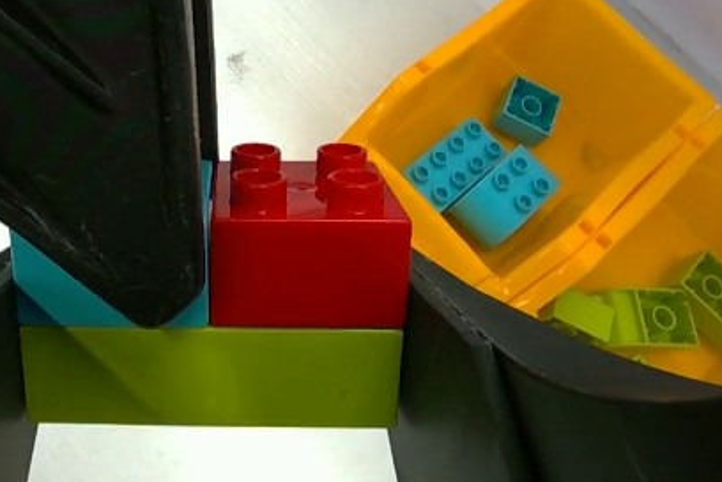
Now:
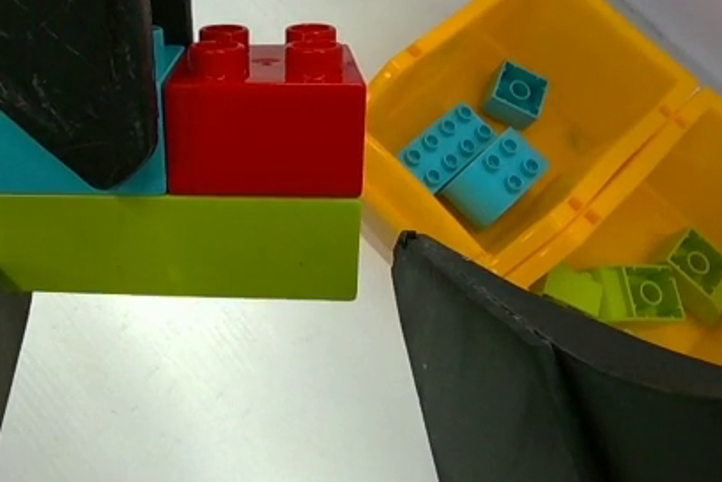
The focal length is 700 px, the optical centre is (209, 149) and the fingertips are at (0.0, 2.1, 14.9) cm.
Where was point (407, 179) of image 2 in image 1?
[415, 198]
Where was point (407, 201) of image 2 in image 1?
[416, 222]
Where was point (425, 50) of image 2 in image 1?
[435, 66]
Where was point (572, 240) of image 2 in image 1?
[583, 264]
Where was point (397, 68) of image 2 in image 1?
[406, 83]
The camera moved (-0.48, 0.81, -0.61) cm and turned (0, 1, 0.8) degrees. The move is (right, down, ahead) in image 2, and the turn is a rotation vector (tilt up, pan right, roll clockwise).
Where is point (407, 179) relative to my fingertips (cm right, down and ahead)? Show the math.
Match in image 1: (415, 198)
Lens distortion: small
Corrected for the turn = (415, 198) rotated by (0, -1, -0.8) degrees = (402, 195)
Disparity in y = 195 - 179 = 16 px
Pixels from centre = 195 - 149 = 46 px
Depth = (focal length * move down - pixels from centre * move ahead) / disparity = (700 * 0.81 - 46 * (-0.61)) / 16 = (567 - (-28.06)) / 16 = 595.06 / 16 = 37.2 cm
Right of the camera = (x - centre x) * depth / focal length = (407 - 209) * 37.2 / 700 = 10.5 cm
Down from the camera = (y - centre y) * depth / focal length = (179 - 149) * 37.2 / 700 = 1.6 cm
Offset = (right, down, depth) - fingertips = (10.5, 1.6, 37.2) - (0.0, 2.1, 14.9) = (10.5, -0.5, 22.3) cm
Would closing now pinch that exact spot? no
